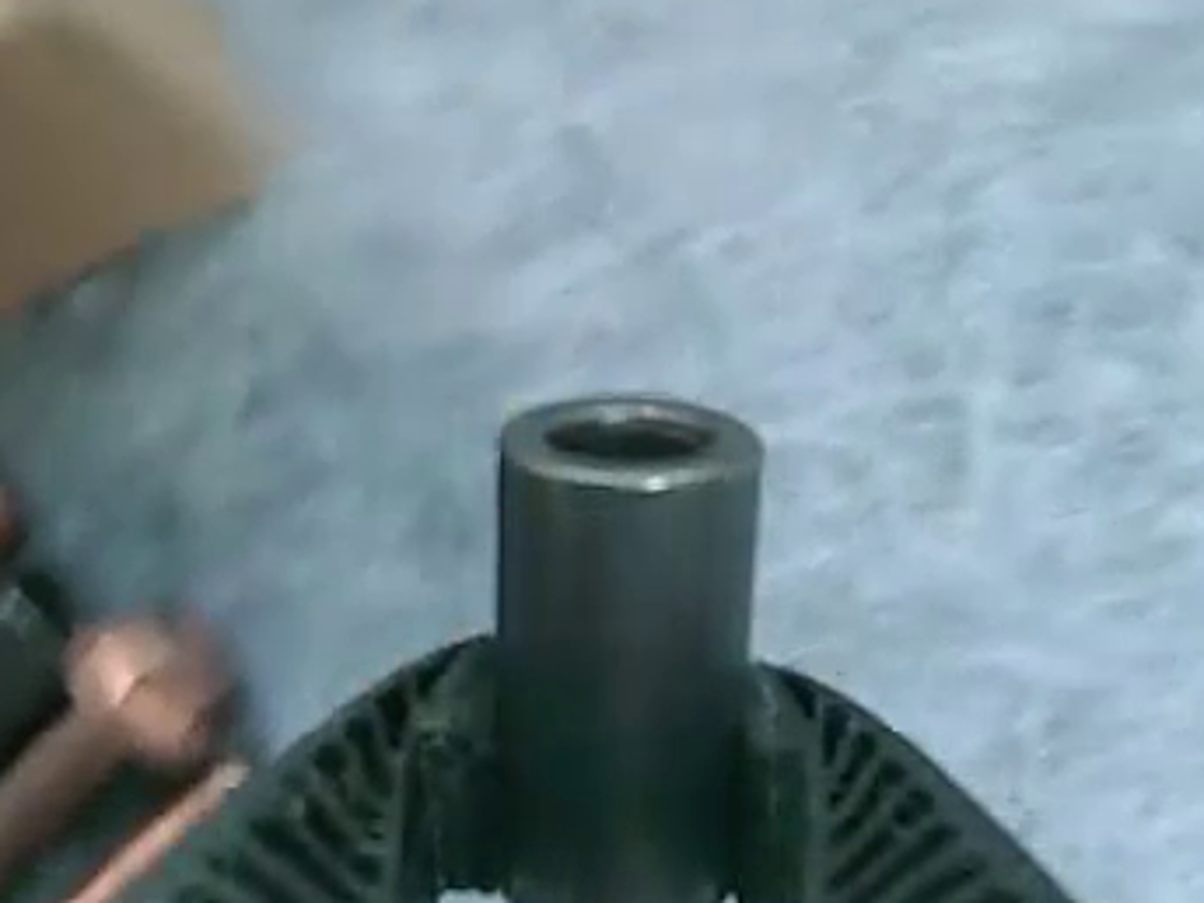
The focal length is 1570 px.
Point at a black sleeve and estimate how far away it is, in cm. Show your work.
Position in the image: (631, 659)
Opposite edges: (497, 662), (753, 671)
Span in the image = sqrt((753 - 497)^2 + (671 - 662)^2) = 256 px
Actual span ≈ 1.9 cm
Distance = focal length * actual span / span in the image = 1570 * 1.9 / 256 = 11.7 cm
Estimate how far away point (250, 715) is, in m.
0.184
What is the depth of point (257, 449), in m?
0.190
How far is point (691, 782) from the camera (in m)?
0.114
